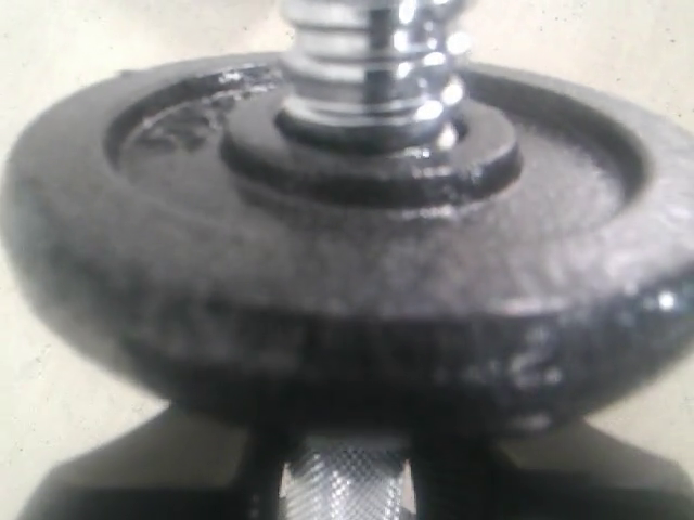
The spot at pixel (317, 460) vs the spot at pixel (17, 67): is the first one nearer the camera? Return a boolean.
True

The spot at pixel (41, 98) vs the spot at pixel (679, 30): is the first one nearer the camera? Return a boolean.
False

Give the depth of the spot at pixel (270, 46) relative to the camera.
Approx. 26.4 cm

Report the depth value at the spot at pixel (622, 42).
Approx. 24.3 cm

Along the viewing direction, how far away is the spot at pixel (181, 33)?
Approx. 27.3 cm

